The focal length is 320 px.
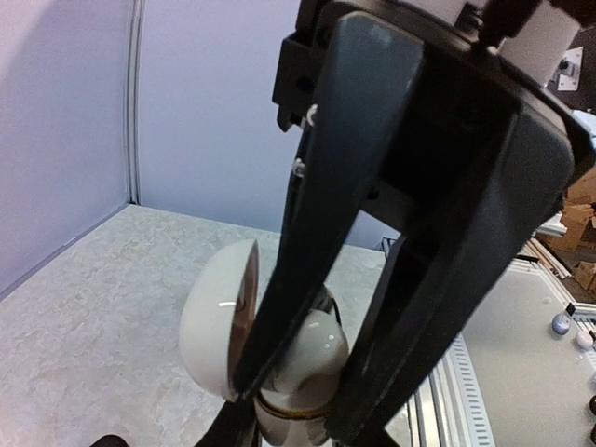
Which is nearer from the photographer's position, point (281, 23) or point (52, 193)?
point (52, 193)

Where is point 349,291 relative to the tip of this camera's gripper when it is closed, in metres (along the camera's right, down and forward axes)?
(0.106, 0.090, 0.509)

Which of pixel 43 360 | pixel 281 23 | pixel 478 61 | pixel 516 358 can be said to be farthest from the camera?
pixel 281 23

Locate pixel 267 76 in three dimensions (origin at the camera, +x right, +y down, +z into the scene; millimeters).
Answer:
(-66, -338, 703)

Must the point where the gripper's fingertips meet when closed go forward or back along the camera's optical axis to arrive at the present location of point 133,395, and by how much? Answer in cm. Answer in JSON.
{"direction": "forward", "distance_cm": 23.6}

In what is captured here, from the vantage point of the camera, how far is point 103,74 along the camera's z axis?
0.63 meters

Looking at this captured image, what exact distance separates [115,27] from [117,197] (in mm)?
470

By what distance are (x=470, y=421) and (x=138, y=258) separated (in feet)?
2.18

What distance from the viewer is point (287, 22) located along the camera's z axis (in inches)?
25.34

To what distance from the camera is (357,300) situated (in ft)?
1.90

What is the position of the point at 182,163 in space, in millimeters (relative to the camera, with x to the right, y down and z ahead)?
(-310, -152, 823)

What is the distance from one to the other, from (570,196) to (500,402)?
376.1 cm

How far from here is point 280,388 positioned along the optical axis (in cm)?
6.1

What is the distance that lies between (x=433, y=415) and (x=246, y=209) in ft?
2.17

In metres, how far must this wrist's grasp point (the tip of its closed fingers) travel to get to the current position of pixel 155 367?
0.38

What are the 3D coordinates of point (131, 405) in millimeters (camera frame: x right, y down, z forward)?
(-206, 235, 315)

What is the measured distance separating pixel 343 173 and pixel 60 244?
778mm

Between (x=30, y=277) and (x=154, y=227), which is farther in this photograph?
(x=154, y=227)

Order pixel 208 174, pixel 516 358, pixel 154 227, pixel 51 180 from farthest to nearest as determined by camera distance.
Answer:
1. pixel 208 174
2. pixel 154 227
3. pixel 51 180
4. pixel 516 358

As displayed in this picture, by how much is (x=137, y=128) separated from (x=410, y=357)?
3.060ft

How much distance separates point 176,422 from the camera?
1.018 ft

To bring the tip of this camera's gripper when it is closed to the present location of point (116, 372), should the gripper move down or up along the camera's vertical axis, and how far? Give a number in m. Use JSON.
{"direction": "down", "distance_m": 0.158}

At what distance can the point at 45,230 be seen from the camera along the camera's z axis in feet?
1.78

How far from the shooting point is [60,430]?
248 mm

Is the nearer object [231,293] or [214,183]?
[231,293]

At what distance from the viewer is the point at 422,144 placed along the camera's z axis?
0.08m

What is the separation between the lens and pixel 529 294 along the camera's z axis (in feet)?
2.11
